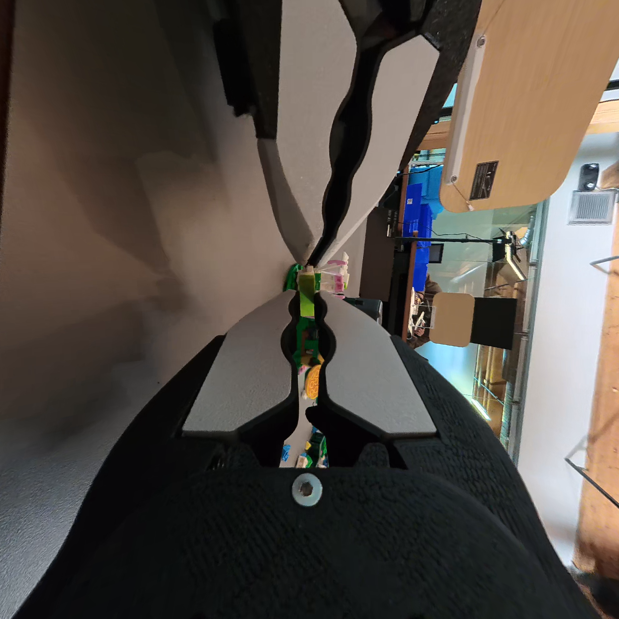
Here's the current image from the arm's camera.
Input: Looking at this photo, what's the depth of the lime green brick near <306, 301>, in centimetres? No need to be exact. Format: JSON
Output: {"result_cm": 14}
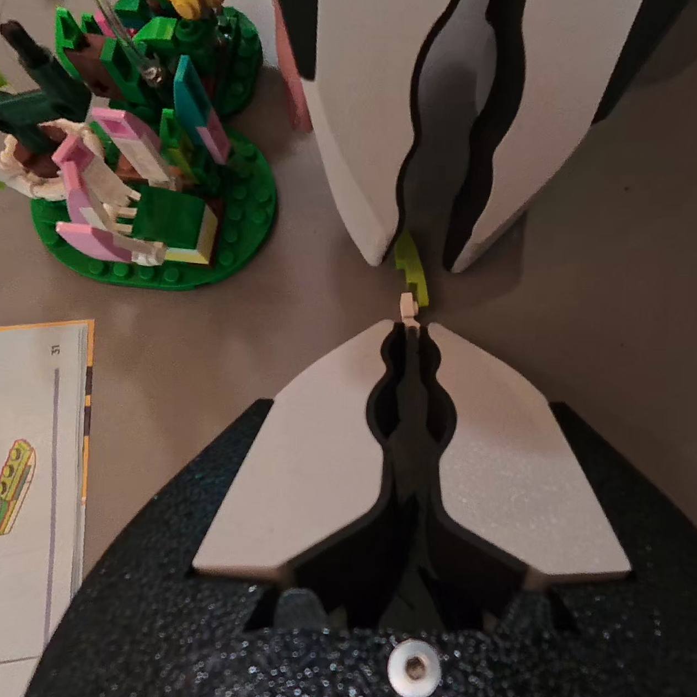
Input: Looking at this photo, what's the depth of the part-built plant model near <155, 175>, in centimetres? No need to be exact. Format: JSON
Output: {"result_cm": 14}
